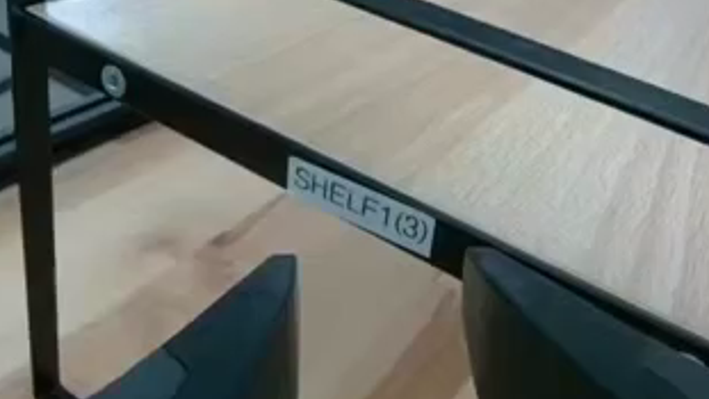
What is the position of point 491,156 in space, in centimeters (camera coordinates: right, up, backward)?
(2.8, 0.9, -15.6)

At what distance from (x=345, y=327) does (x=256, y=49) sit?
0.17 meters

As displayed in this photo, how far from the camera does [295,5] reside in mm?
201

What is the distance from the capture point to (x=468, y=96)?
0.18m

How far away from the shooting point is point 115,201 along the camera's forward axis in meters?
0.35

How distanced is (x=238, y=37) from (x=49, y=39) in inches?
1.73

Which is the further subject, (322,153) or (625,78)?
(625,78)

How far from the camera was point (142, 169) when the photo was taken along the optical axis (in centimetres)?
37.9

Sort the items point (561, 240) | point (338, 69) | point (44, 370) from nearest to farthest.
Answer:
point (561, 240)
point (338, 69)
point (44, 370)

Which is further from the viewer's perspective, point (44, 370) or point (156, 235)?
point (156, 235)

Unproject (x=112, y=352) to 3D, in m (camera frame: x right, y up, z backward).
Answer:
(-0.092, -0.058, -0.279)

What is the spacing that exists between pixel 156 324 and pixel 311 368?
6.4cm

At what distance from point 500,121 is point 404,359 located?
0.524 feet

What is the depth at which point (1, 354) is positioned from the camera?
26.9cm

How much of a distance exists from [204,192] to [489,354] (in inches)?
11.53

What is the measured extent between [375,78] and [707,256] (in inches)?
3.11

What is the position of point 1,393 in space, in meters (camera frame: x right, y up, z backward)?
(-0.125, -0.068, -0.256)

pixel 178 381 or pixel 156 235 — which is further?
pixel 156 235

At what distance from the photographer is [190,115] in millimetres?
151

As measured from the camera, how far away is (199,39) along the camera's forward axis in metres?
0.17

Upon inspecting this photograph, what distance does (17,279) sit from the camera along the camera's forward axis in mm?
301

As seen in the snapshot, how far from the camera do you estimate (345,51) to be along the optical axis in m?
0.18

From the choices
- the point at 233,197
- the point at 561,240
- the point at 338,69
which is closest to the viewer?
the point at 561,240
